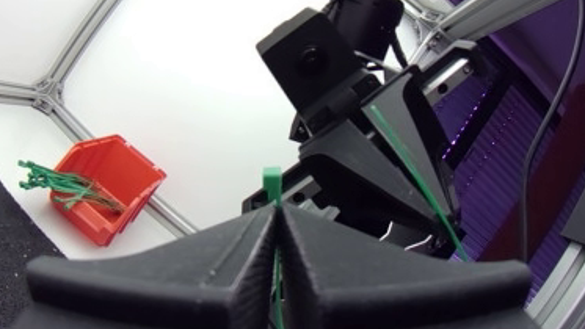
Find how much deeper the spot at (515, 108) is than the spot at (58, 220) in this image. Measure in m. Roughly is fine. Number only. 1.9
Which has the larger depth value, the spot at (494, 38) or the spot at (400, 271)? spot at (494, 38)
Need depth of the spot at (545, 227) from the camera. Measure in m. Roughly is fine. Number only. 2.0
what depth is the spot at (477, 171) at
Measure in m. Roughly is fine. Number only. 2.5
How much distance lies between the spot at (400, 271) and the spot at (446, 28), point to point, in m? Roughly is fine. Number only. 0.8
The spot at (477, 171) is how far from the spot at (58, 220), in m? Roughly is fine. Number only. 2.7
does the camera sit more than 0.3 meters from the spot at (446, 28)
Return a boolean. true
